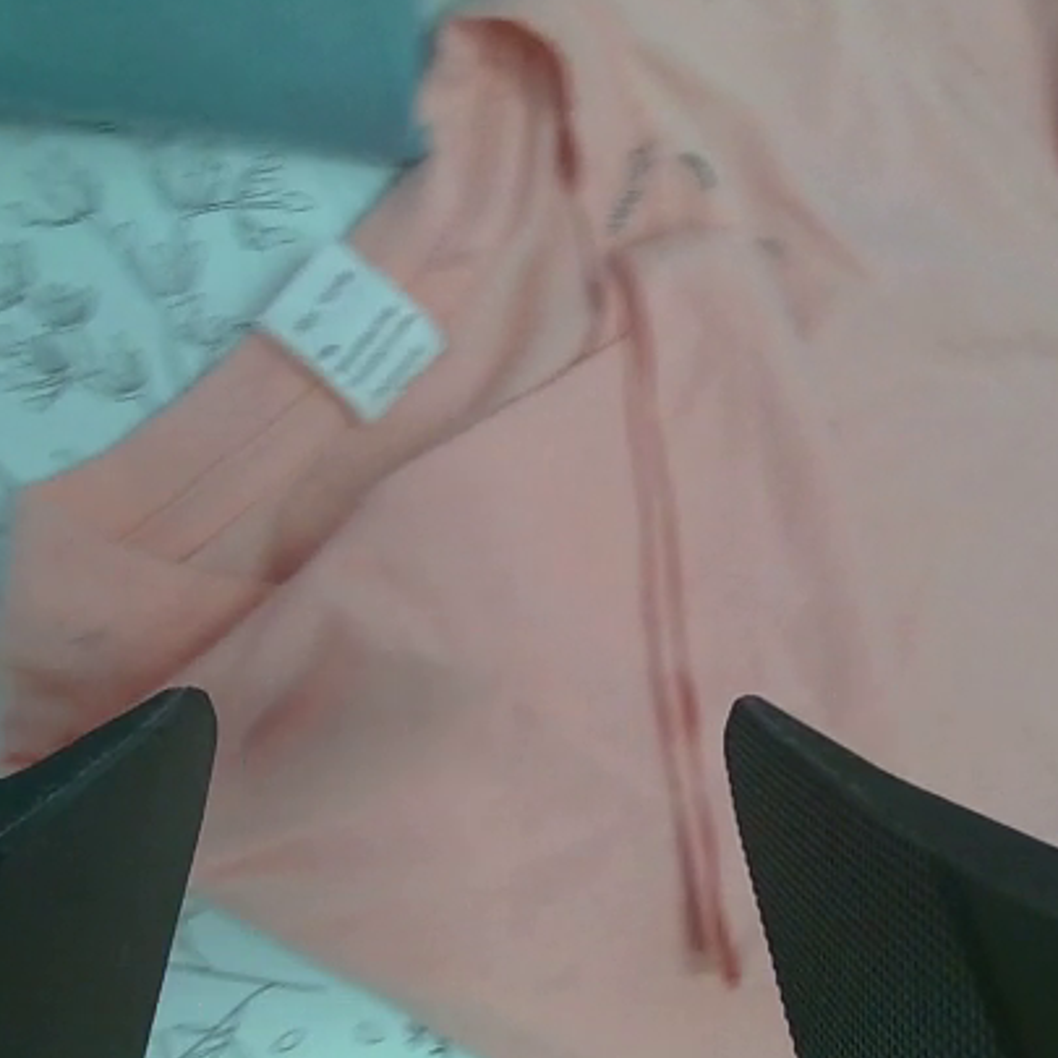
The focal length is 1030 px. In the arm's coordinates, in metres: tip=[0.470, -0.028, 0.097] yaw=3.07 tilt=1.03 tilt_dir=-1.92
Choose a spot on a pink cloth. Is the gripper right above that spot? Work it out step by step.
Pink cloth: pixel (871, 395)
Spot straight below the gripper: (314, 709)
Offset right in the image ≈ 0.156 m
Offset up in the image ≈ 0.087 m
Image right, in the arm's axes = (cos(yaw), sin(yaw)) = (cos(3.07), sin(3.07)) = (-0.997, 0.072)
Image up, in the arm's axes = (-sin(yaw), cos(yaw)) = (-0.072, -0.997)
Move = offset right × image right + offset up × image up = 0.156 × (-0.997, 0.072) + 0.087 × (-0.072, -0.997) = (-0.162, -0.076) m
Target = tip + move = (0.470, -0.028) + (-0.162, -0.076) = (0.308, -0.104) m
Length of the move = √((-0.162)² + (-0.076)²) = 0.179 m
Lined up (within 0.02 m)? 0.179 ≥ 0.02, so no
